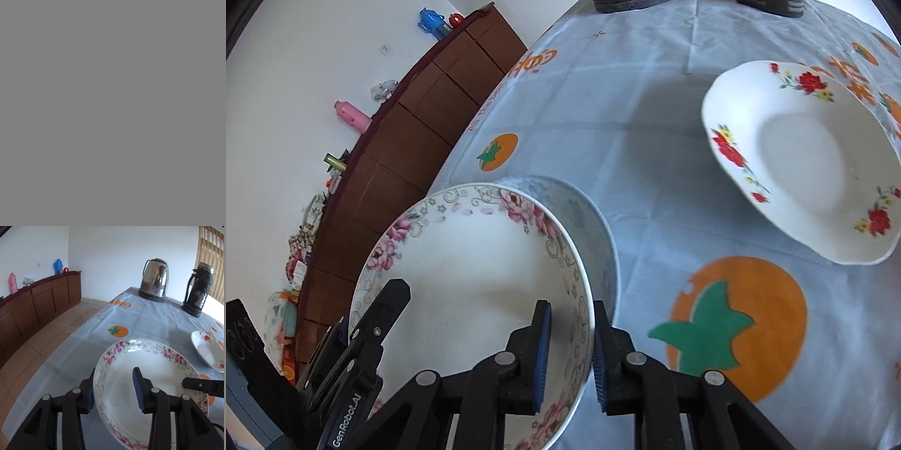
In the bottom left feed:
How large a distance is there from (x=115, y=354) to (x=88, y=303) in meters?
2.458

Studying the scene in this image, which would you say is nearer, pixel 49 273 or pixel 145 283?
pixel 145 283

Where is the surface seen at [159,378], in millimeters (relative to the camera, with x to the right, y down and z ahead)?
(78, 66, 149)

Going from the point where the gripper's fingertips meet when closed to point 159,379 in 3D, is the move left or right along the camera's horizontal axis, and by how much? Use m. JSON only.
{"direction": "right", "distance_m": 0.072}

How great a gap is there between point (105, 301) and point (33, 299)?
4.740 feet

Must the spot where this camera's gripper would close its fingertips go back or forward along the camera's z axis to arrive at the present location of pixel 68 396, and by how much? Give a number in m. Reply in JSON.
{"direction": "back", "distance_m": 0.062}

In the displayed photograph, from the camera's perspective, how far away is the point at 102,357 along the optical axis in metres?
0.118

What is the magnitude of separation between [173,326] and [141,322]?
0.130 metres

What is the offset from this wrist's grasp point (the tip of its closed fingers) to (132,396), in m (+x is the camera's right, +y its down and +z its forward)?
(0.021, 0.034, -0.008)

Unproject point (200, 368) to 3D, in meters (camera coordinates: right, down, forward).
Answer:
(0.238, 0.078, 0.199)

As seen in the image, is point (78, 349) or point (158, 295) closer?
point (78, 349)

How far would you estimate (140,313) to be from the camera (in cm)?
38.2

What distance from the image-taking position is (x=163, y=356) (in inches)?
6.67

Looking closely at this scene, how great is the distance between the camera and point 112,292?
1.979 m

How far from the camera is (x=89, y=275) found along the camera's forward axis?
1.928 m

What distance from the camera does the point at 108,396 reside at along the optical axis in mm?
110

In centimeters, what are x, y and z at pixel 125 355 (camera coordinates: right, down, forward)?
(2.0, 2.5, 15.1)

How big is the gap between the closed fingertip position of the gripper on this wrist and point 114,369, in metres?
0.006

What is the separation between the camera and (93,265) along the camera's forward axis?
1.744 m

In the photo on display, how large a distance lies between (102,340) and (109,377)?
13.9 cm

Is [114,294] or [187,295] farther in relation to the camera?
[114,294]

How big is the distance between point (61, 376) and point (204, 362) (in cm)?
35.2

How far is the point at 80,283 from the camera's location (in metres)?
2.120

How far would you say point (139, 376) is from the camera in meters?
0.097

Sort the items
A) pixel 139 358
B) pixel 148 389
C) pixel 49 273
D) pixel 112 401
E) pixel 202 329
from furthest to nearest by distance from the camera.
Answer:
pixel 49 273, pixel 202 329, pixel 139 358, pixel 112 401, pixel 148 389

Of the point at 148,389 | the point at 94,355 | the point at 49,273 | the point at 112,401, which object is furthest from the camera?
the point at 49,273

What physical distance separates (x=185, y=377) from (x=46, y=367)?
10.19 inches
